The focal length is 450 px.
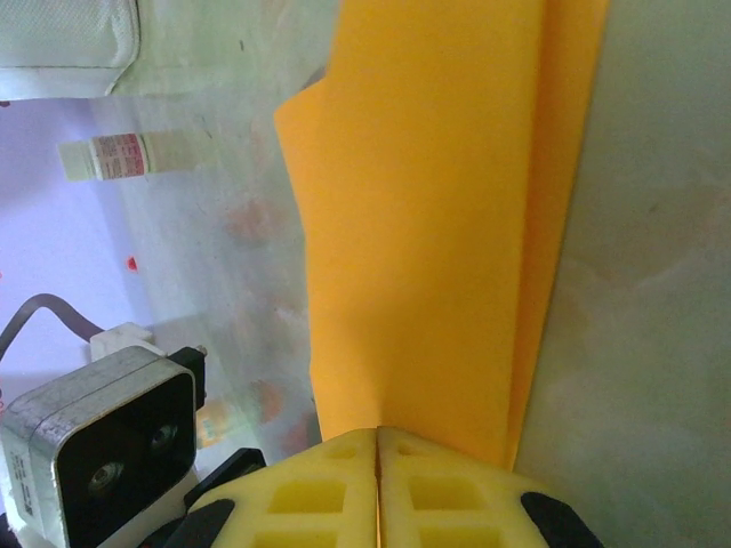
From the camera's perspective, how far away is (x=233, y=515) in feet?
0.198

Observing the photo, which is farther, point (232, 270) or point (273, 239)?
point (232, 270)

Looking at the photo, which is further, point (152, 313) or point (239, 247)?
point (152, 313)

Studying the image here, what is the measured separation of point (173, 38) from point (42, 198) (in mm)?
580

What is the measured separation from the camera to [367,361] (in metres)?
0.105

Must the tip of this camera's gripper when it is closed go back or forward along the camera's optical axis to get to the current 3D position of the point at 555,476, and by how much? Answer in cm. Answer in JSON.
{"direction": "back", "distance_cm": 2.3}

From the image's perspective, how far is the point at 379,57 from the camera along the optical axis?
0.248ft

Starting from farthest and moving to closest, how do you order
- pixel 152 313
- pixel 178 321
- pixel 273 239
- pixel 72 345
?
pixel 72 345 → pixel 152 313 → pixel 178 321 → pixel 273 239

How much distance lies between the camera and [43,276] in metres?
0.622

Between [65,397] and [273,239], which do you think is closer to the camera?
[65,397]

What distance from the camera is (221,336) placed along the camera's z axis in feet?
0.836

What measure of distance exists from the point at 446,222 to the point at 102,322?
716mm

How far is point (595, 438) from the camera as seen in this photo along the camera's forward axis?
62 millimetres

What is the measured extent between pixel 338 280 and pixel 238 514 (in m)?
0.056

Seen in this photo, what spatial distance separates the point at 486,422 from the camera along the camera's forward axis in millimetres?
79

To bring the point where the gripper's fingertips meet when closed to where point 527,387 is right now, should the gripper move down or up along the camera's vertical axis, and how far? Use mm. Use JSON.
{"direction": "up", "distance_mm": 19}

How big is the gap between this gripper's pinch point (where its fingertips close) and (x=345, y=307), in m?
0.032

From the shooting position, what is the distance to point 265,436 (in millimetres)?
225

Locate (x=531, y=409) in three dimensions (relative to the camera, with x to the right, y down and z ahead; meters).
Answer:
(0.026, 0.021, 0.071)

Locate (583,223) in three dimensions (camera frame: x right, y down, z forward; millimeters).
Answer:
(27, -6, 56)

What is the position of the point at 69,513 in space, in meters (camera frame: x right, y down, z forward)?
(-0.074, 0.059, 0.109)

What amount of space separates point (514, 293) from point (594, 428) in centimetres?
2.2

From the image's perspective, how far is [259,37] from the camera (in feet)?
0.385

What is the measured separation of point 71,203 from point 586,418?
29.55 inches

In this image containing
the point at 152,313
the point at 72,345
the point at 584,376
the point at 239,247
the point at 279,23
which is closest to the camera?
the point at 584,376

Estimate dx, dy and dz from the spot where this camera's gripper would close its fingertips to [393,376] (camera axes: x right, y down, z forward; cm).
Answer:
(0.4, -1.4, 0.5)
